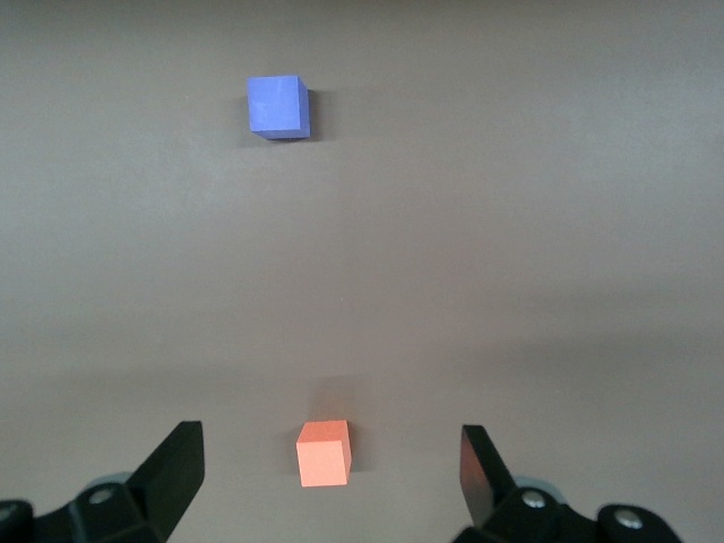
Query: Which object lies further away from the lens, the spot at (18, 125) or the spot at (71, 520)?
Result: The spot at (18, 125)
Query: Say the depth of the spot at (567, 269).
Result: 571 millimetres
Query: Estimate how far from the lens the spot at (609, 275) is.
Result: 569 millimetres
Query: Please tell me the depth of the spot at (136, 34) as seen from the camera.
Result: 558 millimetres
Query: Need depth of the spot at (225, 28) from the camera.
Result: 550 millimetres
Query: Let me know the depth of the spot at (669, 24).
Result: 519 millimetres
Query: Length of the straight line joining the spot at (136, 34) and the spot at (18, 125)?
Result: 205 millimetres
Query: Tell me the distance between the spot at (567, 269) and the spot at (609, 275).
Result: 55 millimetres
